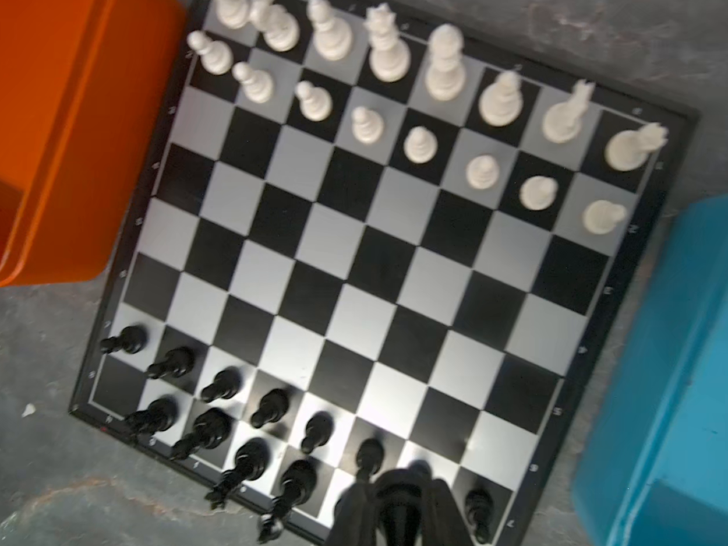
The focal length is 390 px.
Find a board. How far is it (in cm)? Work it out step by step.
Pixel: (363, 267)
Edges: (140, 181), (594, 362)
Size in the image = sqrt((594 - 140)**2 + (362 - 181)**2) = 489 px
Physical size ~ 27.4 cm
Depth = focal length * physical size / size in the image = 390 * 27.4 / 489 = 21.9 cm
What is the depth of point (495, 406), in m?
0.211
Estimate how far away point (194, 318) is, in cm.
23.2
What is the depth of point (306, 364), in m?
0.224
